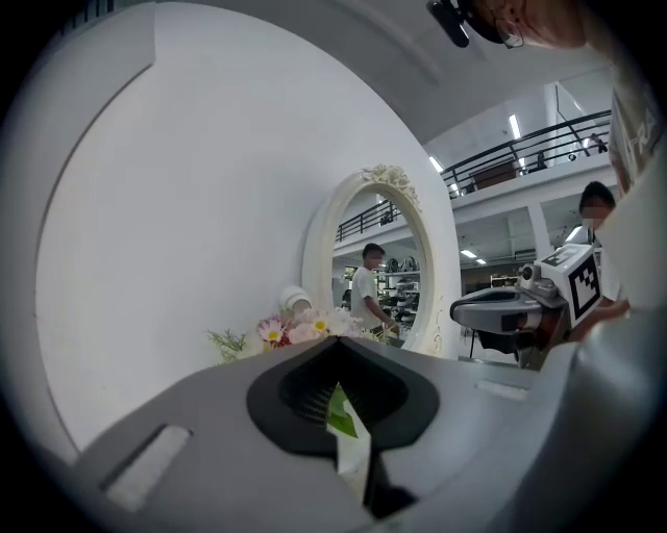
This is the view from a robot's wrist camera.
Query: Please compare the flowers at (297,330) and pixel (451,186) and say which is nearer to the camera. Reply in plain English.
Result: The closer one is the flowers at (297,330).
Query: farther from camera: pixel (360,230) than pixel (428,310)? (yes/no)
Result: no
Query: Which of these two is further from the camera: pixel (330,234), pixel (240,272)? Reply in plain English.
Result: It's pixel (330,234).
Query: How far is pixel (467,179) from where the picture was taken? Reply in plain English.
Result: It's roughly 2.330 m from the lens.
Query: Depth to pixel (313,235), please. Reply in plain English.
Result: Somewhere near 0.317 m.
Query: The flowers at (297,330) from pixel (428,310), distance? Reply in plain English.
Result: Roughly 0.557 m in a straight line.
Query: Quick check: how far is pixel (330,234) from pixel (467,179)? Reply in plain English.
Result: About 3.664 m, straight-line.
